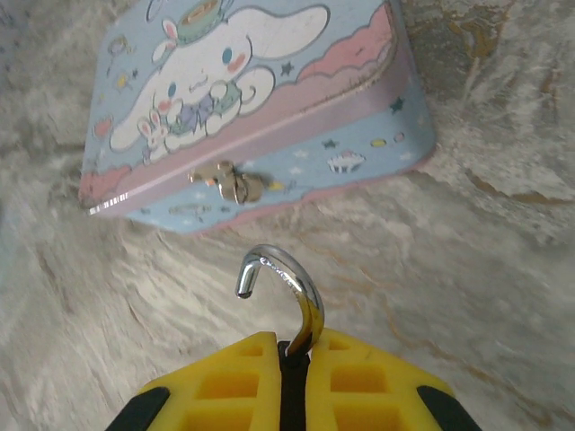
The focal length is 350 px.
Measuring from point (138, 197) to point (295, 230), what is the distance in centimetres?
8.3

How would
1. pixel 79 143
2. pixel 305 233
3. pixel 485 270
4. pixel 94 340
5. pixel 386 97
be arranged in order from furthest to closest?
1. pixel 79 143
2. pixel 94 340
3. pixel 305 233
4. pixel 485 270
5. pixel 386 97

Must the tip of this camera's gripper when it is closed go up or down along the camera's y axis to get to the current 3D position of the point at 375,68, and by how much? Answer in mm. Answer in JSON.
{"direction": "up", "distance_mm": 81}

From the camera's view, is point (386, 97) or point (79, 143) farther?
point (79, 143)

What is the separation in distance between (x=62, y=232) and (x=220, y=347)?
0.786 feet

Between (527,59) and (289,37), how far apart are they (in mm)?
108

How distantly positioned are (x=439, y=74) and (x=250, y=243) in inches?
5.40

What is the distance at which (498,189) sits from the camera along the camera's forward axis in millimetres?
147

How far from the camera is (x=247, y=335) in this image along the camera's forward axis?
0.195 metres

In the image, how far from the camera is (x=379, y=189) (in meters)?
0.176

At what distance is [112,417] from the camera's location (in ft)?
0.777

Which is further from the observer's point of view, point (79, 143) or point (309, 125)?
point (79, 143)

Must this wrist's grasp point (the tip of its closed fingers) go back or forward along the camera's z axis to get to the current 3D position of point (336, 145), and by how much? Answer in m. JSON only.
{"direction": "forward", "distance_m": 0.048}

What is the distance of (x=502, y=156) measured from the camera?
149mm

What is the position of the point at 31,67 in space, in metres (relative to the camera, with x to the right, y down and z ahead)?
(-0.394, -0.227, 0.532)

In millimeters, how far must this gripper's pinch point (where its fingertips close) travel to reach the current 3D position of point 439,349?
81

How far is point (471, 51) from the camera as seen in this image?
0.552 ft

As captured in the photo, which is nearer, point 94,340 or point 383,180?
point 383,180

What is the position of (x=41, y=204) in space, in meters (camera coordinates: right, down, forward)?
(-0.274, -0.013, 0.386)

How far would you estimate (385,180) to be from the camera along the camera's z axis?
0.175 m

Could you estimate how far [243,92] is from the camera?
0.449 feet

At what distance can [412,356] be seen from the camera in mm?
148

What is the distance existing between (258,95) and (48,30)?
588mm

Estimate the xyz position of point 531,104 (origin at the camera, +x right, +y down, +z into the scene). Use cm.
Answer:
(10.4, -4.8, 14.8)

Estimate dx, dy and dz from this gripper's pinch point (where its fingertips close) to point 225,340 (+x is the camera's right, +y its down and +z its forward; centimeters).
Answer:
(-3.7, 3.7, 10.9)

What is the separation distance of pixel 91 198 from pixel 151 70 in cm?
7.3

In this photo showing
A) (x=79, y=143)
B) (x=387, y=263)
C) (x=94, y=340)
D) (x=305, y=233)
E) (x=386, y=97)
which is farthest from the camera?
(x=79, y=143)
